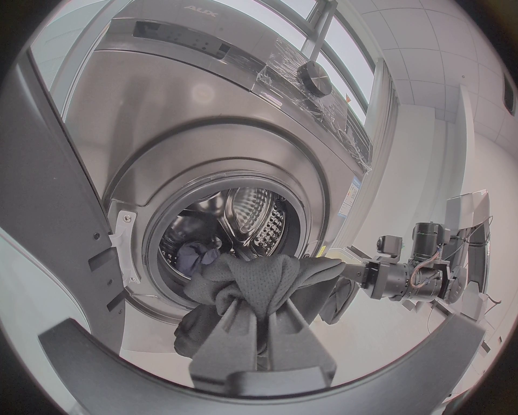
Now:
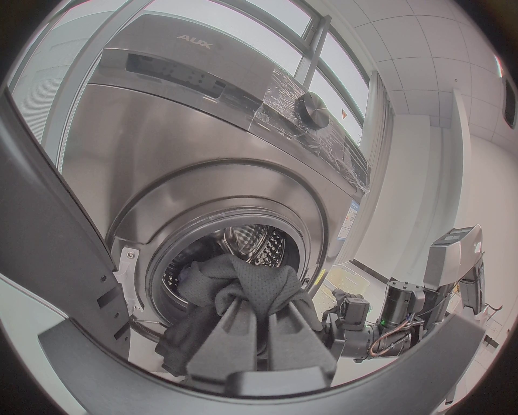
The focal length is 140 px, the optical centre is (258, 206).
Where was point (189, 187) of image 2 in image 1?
[190, 144]
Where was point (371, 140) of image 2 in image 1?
[375, 127]
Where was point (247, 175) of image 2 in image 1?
[249, 136]
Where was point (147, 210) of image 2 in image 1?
[145, 168]
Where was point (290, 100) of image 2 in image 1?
[294, 67]
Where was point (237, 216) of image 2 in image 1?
[238, 177]
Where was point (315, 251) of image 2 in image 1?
[315, 225]
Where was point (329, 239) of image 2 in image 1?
[330, 214]
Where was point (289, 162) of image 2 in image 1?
[291, 126]
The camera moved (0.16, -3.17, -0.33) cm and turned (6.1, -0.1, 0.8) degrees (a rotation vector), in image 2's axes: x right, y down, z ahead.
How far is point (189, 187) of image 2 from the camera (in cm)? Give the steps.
Same point in image 1: (190, 144)
Lens distortion: too large to triangulate
Depth by eye ≈ 15.3 cm
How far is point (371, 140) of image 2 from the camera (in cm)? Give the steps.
Same point in image 1: (375, 127)
Lens distortion: too large to triangulate
Depth by eye ≈ 129.7 cm
